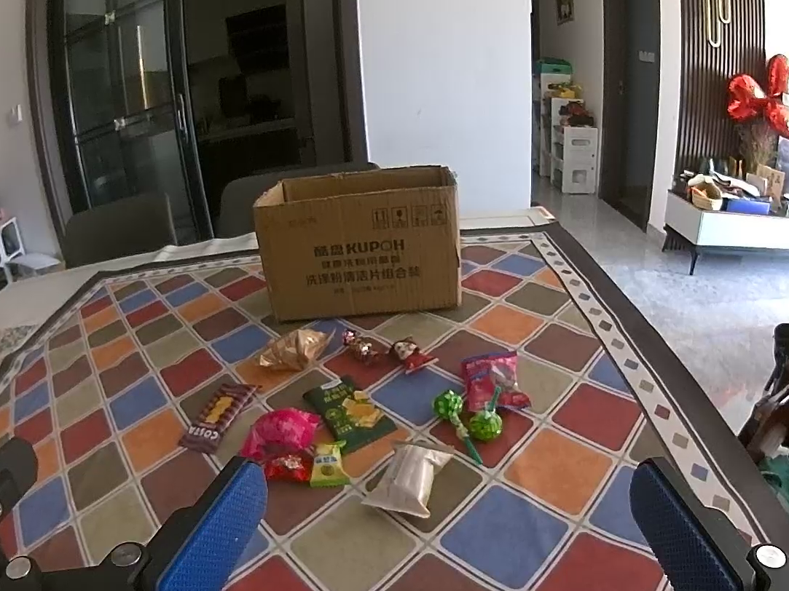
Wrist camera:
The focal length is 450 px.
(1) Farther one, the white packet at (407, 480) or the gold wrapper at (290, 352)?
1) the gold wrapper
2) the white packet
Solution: 1
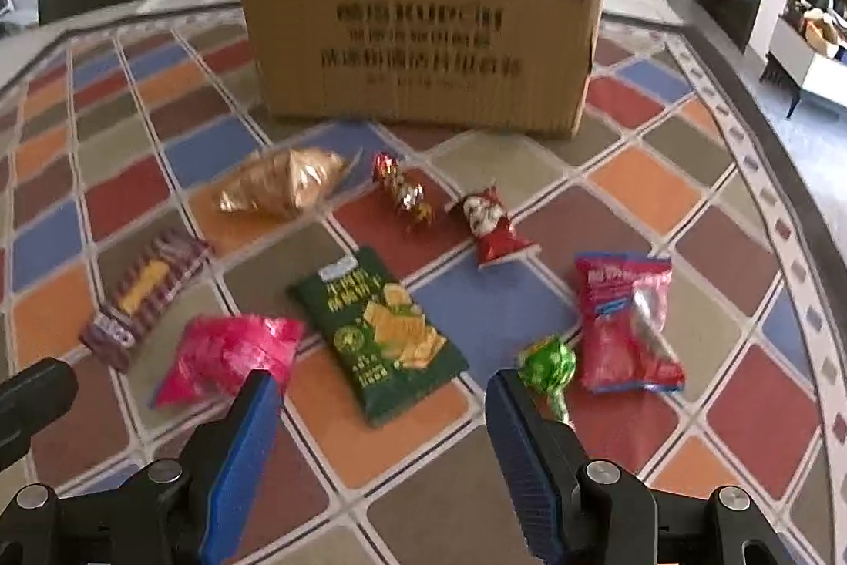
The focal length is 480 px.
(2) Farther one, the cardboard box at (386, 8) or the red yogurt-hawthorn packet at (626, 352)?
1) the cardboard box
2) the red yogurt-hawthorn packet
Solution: 1
